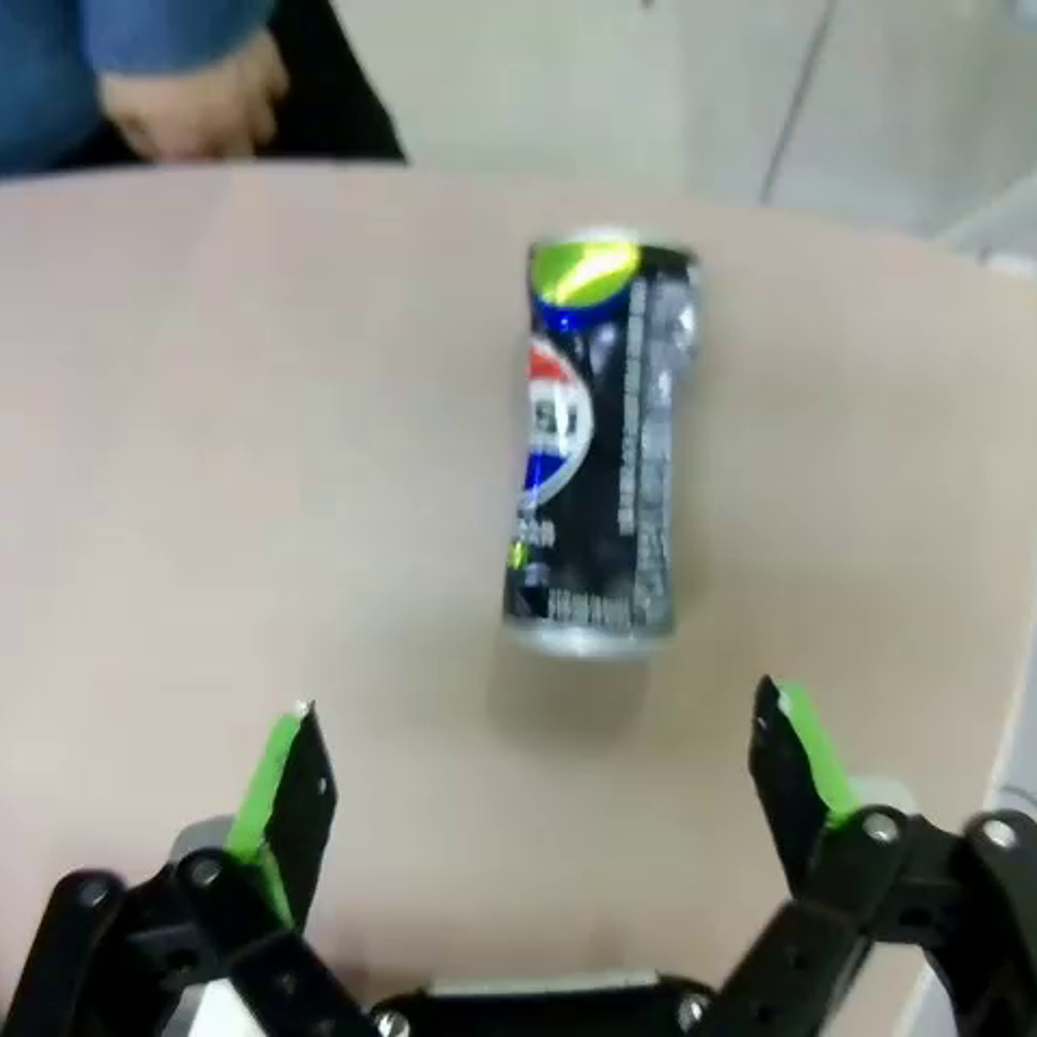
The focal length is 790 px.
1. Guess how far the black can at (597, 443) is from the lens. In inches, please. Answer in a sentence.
The black can at (597, 443) sits 8.3 in from the camera.
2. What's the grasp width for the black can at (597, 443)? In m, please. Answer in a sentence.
A gripper closing on the black can at (597, 443) needs an opening of about 0.041 m.
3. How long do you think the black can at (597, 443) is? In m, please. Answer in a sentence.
Measured along its longest side, the black can at (597, 443) is about 0.115 m.
